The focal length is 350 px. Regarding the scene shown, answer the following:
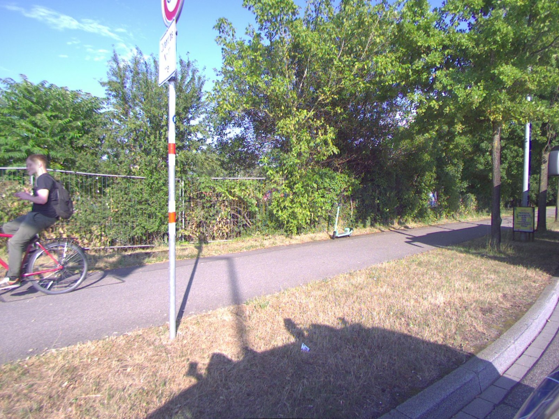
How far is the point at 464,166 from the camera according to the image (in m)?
27.1

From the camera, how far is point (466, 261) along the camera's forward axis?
25.0 feet

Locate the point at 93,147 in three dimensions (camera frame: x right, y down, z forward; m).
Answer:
(-4.79, -1.53, 8.91)

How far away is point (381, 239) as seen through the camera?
11319 mm

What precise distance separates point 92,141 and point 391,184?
1233cm

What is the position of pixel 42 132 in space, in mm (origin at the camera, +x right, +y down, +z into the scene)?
(-6386, -2008, 9295)

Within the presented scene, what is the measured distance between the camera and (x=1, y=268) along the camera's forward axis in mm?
4502

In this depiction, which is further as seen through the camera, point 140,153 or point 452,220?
point 452,220

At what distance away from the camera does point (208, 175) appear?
393 inches

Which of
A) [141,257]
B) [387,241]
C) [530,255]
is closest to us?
[141,257]

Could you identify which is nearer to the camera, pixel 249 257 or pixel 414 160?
pixel 249 257

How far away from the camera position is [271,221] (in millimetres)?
10722

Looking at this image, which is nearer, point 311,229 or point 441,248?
point 441,248

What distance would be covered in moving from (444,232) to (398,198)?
2672 mm

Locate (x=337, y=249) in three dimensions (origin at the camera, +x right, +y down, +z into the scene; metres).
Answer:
(1.49, 0.99, 8.95)

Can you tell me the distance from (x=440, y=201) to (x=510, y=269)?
15.4 metres

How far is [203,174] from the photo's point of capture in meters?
10.1

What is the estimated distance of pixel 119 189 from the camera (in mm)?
9225

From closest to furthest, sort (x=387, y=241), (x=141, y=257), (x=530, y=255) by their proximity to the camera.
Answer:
1. (x=141, y=257)
2. (x=530, y=255)
3. (x=387, y=241)

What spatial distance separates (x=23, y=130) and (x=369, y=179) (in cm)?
1298

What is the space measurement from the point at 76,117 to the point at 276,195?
5.91 m

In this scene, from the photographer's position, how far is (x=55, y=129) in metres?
8.51

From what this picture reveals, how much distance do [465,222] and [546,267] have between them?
46.6 feet
